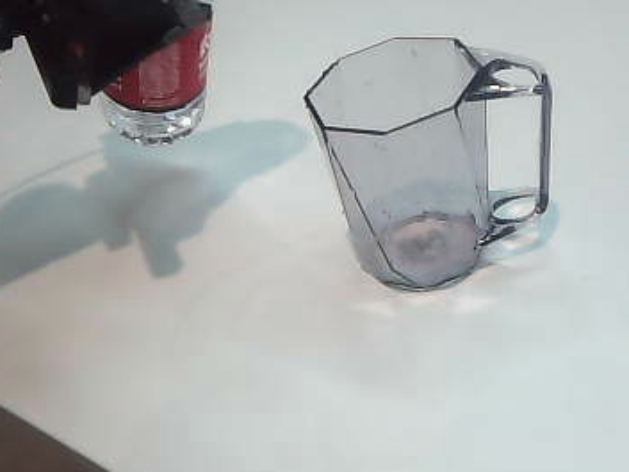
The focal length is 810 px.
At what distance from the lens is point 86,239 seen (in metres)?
0.522

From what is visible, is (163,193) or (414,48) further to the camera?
(163,193)

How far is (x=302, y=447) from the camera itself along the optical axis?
0.354 metres

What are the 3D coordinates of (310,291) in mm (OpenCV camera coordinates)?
(-2, 29, 430)

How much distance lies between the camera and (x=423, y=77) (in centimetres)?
39.6

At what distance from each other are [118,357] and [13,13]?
178 millimetres

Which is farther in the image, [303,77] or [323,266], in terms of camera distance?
[303,77]

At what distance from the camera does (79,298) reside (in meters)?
0.478

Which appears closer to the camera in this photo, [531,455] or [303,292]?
[531,455]

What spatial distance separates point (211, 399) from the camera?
0.390 meters

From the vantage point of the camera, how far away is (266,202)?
1.648 ft

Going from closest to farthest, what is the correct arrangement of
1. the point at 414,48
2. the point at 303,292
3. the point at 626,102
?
the point at 414,48 < the point at 303,292 < the point at 626,102

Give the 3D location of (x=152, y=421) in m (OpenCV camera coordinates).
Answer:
(-0.079, 0.090, 0.389)

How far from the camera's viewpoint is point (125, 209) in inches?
21.14

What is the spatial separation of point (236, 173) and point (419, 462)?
0.261 metres

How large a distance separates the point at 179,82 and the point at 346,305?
156mm

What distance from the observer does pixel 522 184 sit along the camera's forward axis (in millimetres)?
450

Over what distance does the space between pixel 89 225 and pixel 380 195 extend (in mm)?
244

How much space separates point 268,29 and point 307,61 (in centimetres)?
7.8

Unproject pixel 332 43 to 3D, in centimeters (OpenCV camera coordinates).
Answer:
(1.4, -14.8, 63.7)

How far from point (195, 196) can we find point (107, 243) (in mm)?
63

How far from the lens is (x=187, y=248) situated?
0.487 m

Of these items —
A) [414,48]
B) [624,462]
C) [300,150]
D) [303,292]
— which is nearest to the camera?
[624,462]
